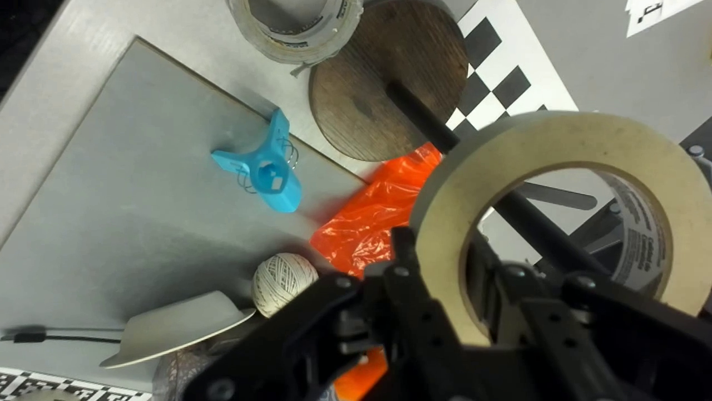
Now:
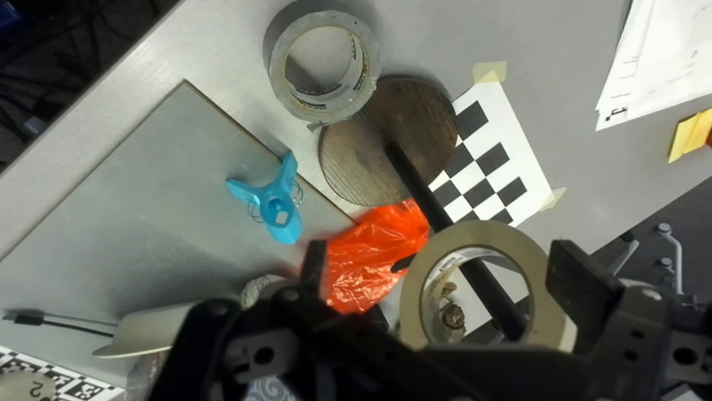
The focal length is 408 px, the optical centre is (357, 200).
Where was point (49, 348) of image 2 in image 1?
[60, 364]
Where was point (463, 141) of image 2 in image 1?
[475, 70]
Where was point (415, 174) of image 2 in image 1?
[425, 110]
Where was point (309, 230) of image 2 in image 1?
[314, 197]
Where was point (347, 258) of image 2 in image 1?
[363, 223]
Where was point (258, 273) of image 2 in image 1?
[268, 253]
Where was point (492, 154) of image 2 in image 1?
[510, 81]
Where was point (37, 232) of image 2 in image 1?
[12, 241]
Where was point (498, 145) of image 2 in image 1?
[516, 69]
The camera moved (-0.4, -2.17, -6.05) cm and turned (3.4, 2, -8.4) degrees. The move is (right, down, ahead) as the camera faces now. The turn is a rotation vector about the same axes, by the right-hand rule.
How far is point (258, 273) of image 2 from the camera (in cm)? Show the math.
Match in image 1: (268, 253)
Lens distortion: small
Corrected for the turn = (268, 253) rotated by (-3.4, -2, 8.4) degrees = (243, 263)
Disparity in x = 243 - 258 = -15 px
Pixels from centre = 243 - 357 = -114 px
Depth = (focal length * move right - pixels from centre * move ahead) / disparity = (408 * (-0.4) - (-114) * (-6.05)) / (-15) = (-163.2 - 689.7) / (-15) = -852.9 / (-15) = 56.9 cm
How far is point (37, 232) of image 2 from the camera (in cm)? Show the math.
Match in image 1: (12, 241)
Lens distortion: small
Corrected for the turn = (12, 241) rotated by (-3.4, -2, 8.4) degrees = (-19, 213)
Disparity in x = -19 - 37 = -56 px
Pixels from centre = -19 - 357 = -376 px
Depth = (focal length * move right - pixels from centre * move ahead) / disparity = (408 * (-0.4) - (-376) * (-6.05)) / (-56) = (-163.2 - 2274.8) / (-56) = -2438 / (-56) = 43.5 cm
